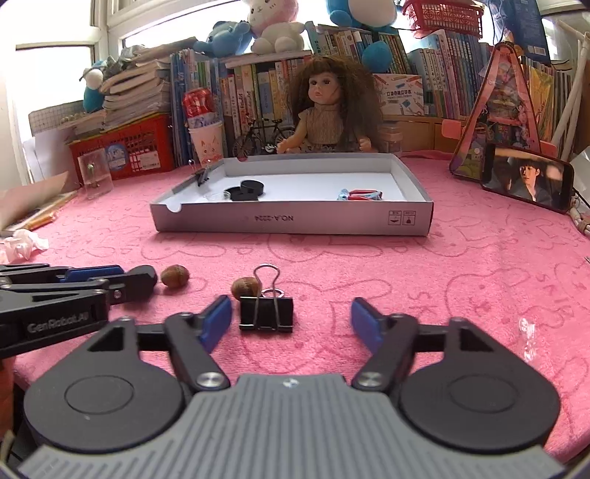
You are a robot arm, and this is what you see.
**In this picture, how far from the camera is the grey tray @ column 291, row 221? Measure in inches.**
I'd estimate 10.4 inches.

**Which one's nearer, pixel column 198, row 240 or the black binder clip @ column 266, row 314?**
The black binder clip @ column 266, row 314 sits closer.

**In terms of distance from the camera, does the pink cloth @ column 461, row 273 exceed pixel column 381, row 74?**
no

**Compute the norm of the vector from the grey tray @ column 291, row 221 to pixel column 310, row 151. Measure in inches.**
Close to 13.0 inches.

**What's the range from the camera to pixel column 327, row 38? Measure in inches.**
About 21.3 inches.

